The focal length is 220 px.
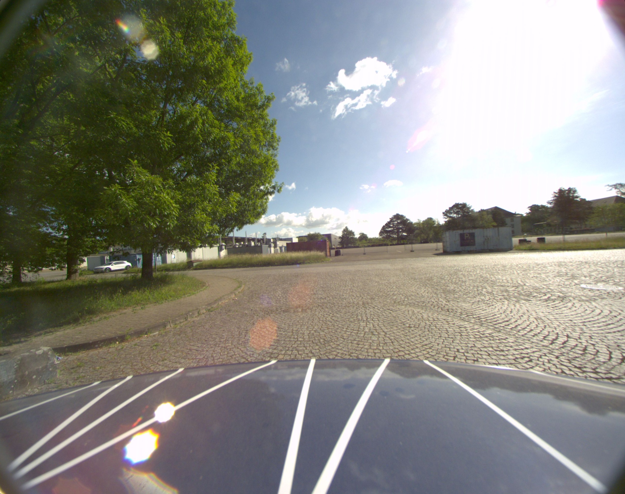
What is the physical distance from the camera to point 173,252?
8.27 meters

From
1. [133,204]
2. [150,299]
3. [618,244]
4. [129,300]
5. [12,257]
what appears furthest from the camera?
[618,244]

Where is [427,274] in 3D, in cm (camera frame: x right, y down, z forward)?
(569, 127, 1097)

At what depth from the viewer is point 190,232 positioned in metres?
6.78

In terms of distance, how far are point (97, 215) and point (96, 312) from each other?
2501mm

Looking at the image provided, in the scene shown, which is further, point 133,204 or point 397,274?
point 397,274

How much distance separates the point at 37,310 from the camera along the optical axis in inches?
258

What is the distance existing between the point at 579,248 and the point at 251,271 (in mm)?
29081

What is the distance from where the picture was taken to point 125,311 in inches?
241

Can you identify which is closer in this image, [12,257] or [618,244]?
[12,257]

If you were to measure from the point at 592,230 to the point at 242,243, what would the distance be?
118m

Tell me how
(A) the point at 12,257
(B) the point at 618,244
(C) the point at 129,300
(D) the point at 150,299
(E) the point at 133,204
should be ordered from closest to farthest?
(E) the point at 133,204 < (C) the point at 129,300 < (D) the point at 150,299 < (A) the point at 12,257 < (B) the point at 618,244

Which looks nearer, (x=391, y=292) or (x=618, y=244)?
(x=391, y=292)

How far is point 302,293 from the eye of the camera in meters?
8.48

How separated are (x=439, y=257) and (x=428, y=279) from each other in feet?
46.0

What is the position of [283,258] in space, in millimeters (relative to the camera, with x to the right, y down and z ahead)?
(-3607, 1031, 25950)

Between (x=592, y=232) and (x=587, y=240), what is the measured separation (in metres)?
79.4

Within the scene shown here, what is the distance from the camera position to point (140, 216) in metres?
4.95

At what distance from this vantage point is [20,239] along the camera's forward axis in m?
10.1

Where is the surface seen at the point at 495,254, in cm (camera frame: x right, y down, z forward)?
(1786, 45, 2153)

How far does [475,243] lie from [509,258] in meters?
8.87

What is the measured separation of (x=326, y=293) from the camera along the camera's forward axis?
27.2ft

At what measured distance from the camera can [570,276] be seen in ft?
27.6
